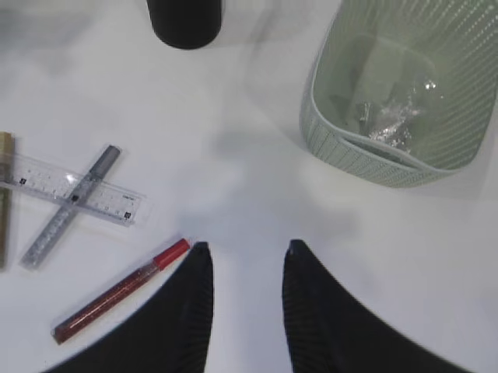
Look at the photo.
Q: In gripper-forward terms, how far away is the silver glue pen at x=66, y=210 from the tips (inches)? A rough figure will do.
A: Close to 8 inches.
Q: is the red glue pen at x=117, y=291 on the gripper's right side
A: No
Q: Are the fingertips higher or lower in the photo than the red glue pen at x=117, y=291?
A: The fingertips are higher in the photo.
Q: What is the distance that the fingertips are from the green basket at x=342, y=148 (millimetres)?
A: My estimate: 230 millimetres.
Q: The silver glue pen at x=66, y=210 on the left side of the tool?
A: Yes
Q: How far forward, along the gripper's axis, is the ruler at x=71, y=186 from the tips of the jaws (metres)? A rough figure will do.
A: Roughly 0.23 metres ahead of the tips.
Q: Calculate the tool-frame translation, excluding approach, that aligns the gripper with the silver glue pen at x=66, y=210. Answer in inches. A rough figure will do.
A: Shift 6 inches left and 4 inches down.
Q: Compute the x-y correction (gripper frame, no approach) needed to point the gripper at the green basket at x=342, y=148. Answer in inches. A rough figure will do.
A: Go 3 inches right and 2 inches down.
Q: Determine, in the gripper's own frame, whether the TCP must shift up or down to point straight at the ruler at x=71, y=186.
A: The gripper should go down.
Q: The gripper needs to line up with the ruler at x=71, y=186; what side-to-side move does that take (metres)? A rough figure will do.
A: I'd say 0.16 metres left.
